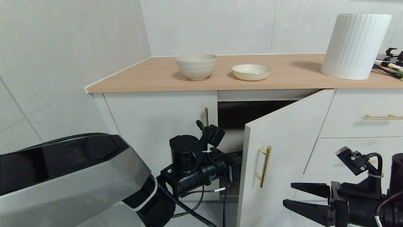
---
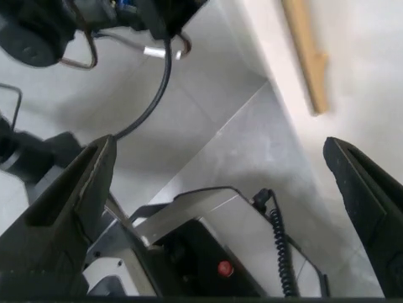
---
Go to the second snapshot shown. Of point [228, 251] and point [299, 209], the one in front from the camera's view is point [228, 251].
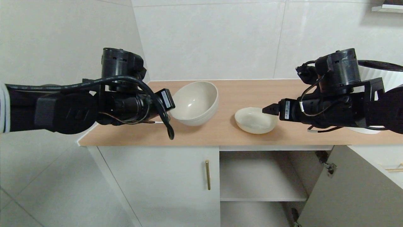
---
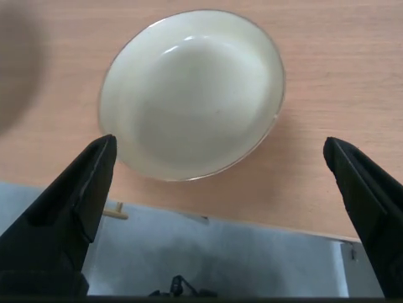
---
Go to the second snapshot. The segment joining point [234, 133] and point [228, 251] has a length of 0.48 meters.
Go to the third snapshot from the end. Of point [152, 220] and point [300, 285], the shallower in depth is point [300, 285].
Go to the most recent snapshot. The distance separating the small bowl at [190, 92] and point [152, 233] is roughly 0.84 meters.
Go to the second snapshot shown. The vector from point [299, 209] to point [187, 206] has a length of 0.30 meters.
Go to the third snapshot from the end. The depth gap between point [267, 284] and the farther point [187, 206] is 0.17 meters.
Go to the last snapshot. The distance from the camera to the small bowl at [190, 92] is 0.22 meters.
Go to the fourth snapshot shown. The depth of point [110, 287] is 0.96 meters.
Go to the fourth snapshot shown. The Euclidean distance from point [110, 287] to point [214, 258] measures 0.39 meters.
